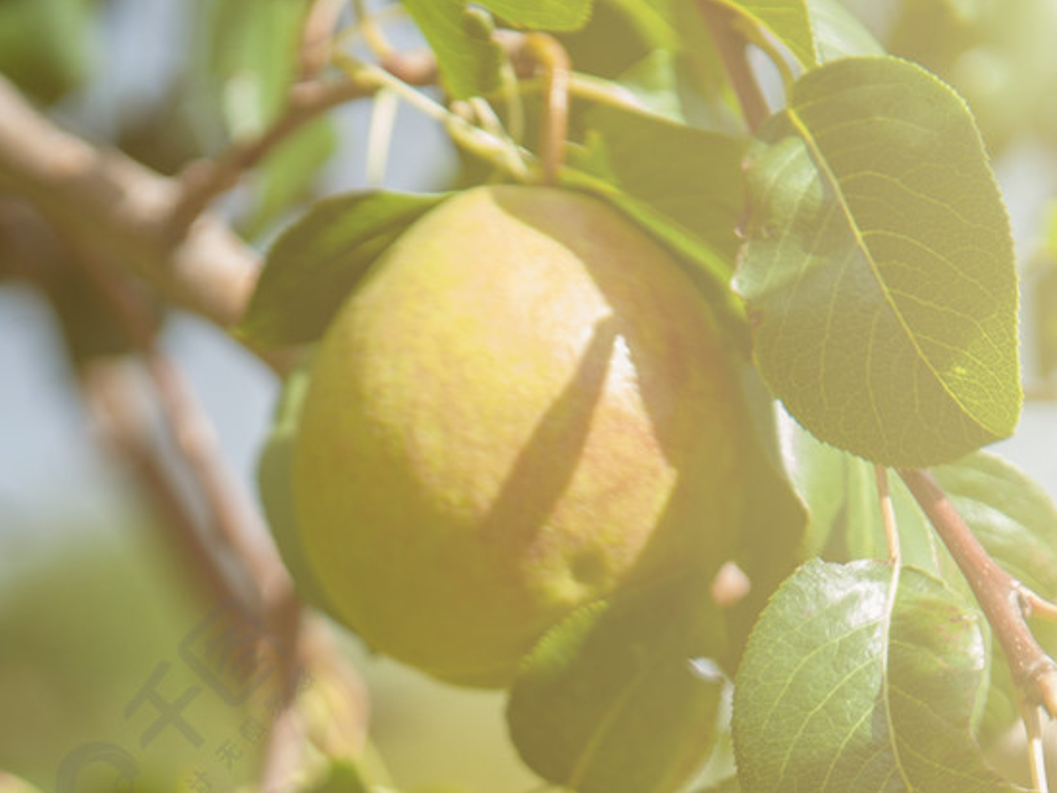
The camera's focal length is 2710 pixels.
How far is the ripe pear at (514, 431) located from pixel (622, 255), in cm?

It comes to 3.3 cm.

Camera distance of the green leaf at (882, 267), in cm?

I'd say 36.5 cm.

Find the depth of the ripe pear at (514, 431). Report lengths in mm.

Maybe 384 mm.

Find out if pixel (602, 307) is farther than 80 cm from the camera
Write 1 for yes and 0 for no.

0

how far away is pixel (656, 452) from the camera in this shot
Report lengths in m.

0.384 m from the camera.

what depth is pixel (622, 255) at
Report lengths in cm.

Depth: 39.4 cm.

